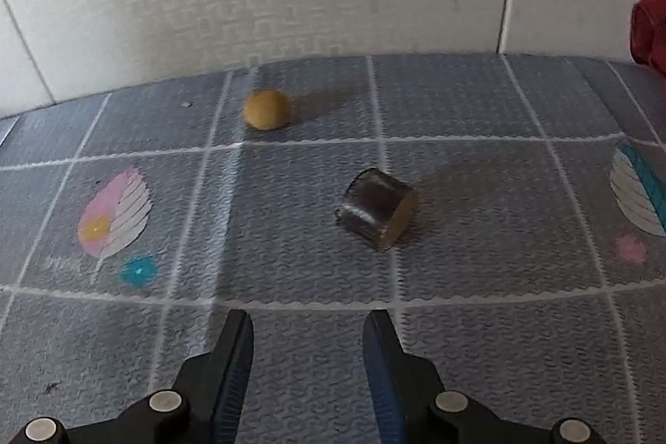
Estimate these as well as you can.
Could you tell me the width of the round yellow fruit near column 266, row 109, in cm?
Best guess: 3.0cm.
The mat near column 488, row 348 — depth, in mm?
Depth: 158mm.
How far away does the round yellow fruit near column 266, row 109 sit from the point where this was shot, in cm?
Around 24.7cm.
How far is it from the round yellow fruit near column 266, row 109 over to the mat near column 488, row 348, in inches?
Roughly 7.0in in a straight line.
